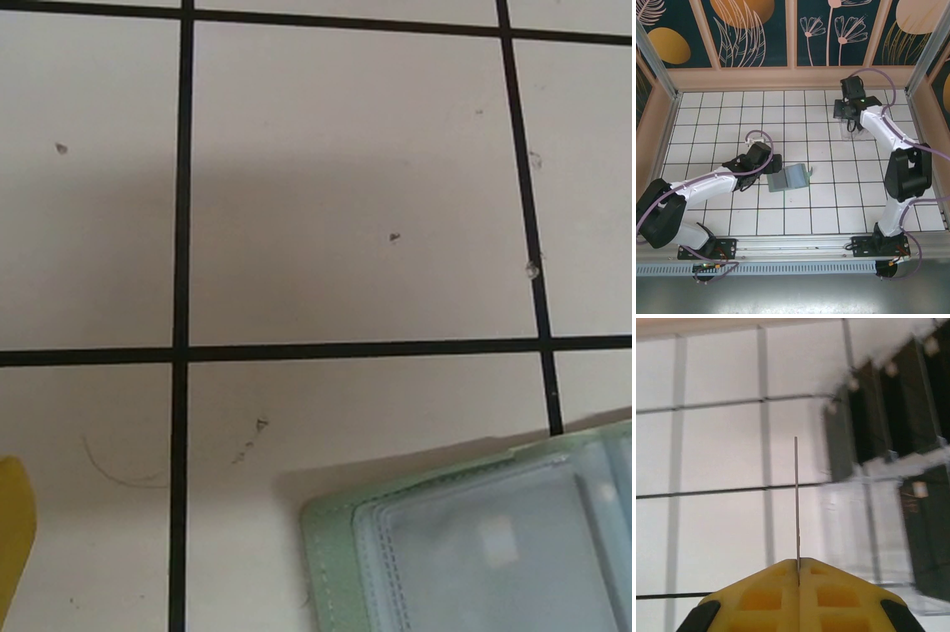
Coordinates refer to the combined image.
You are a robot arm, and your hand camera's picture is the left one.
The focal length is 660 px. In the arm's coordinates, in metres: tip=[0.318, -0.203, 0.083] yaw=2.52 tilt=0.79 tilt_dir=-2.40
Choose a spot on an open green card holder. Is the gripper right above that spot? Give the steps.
Open green card holder: pixel (552, 549)
Going straight down, the gripper lands at: (295, 477)
Gap right in the picture ≈ 0.066 m
Gap up in the picture ≈ -0.018 m
Picture right, in the arm's axes = (cos(yaw), sin(yaw)) = (cos(2.52), sin(2.52)) = (-0.813, 0.582)
Picture up, in the arm's axes = (-sin(yaw), cos(yaw)) = (-0.582, -0.813)
Move = gap right * picture right + gap up * picture up = 0.066 * (-0.813, 0.582) + (-0.018) * (-0.582, -0.813) = (-0.043, 0.053) m
Target = tip + move = (0.318, -0.203) + (-0.043, 0.053) = (0.275, -0.150) m
Distance to move = sqrt((-0.043)^2 + 0.053^2) = 0.068 m
Lined up (within 0.02 m)? 0.068 >= 0.02, so no
